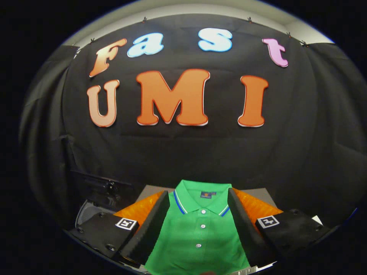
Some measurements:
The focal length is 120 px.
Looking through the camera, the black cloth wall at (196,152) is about 69.2cm away.
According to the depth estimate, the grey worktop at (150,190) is 36.1cm from the camera.
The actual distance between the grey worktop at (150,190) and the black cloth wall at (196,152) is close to 39.1cm.
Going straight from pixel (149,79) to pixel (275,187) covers 126.4cm.
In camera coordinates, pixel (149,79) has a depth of 58.0cm.
